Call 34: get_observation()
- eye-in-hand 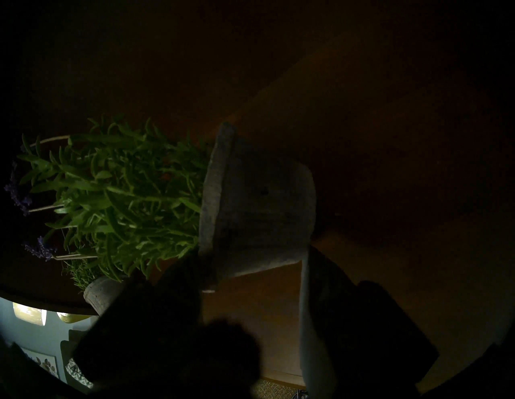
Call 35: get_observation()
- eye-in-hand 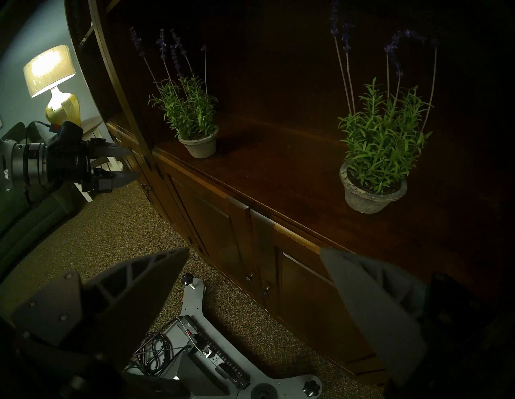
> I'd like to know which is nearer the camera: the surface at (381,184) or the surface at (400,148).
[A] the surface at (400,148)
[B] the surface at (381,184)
A
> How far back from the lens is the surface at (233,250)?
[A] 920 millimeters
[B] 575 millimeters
B
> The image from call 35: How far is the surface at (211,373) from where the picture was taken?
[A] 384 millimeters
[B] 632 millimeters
B
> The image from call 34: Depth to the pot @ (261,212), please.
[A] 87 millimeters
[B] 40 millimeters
A
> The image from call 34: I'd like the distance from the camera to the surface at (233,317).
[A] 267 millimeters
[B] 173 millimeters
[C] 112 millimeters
B
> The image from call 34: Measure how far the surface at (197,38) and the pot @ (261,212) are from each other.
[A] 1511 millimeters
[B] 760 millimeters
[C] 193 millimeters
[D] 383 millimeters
C
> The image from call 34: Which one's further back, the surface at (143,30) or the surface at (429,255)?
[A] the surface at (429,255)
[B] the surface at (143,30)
B
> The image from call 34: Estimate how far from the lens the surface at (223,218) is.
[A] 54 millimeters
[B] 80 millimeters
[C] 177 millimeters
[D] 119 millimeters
B
